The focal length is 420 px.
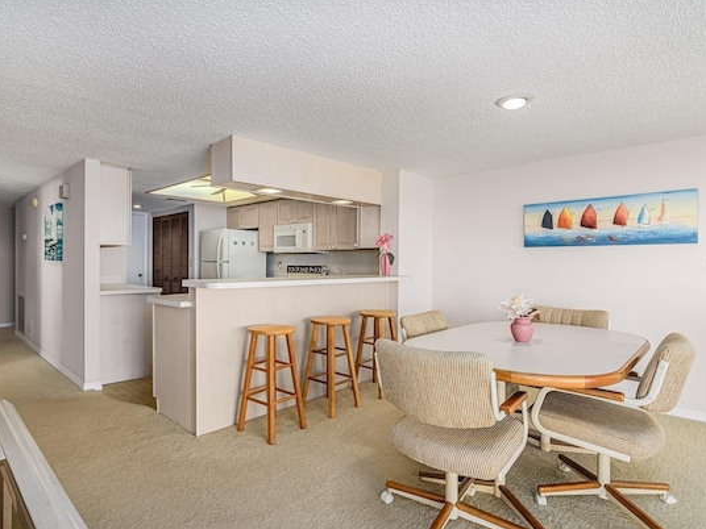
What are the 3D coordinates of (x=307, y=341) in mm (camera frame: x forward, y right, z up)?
(3586, -398, -665)

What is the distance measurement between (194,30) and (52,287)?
4.22 m

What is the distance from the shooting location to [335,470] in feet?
7.87

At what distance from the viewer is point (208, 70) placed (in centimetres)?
208

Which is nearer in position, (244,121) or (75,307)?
(244,121)

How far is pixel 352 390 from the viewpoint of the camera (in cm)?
380

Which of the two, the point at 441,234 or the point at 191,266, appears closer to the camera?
the point at 441,234

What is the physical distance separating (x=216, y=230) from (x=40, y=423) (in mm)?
3436

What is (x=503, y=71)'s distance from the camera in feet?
7.17

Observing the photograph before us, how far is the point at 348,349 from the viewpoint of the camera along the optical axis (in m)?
3.40

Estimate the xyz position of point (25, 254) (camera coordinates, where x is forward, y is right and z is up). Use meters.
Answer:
(5.87, -4.80, 0.15)

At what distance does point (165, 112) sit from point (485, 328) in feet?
8.45

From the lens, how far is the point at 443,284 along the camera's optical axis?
4822mm

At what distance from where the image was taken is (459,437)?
1783mm

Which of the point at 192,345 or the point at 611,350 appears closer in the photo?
the point at 611,350

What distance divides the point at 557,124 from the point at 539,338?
1548mm

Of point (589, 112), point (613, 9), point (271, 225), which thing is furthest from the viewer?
point (271, 225)

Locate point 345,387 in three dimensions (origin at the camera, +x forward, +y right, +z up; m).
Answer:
(3.96, -0.08, -1.17)

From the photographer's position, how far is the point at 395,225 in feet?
14.6

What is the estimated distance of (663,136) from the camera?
3324 mm

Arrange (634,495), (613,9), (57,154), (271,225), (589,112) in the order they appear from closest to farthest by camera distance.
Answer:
(613,9) → (634,495) → (589,112) → (57,154) → (271,225)

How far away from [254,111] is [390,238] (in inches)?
84.5

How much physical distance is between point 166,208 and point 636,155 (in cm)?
650
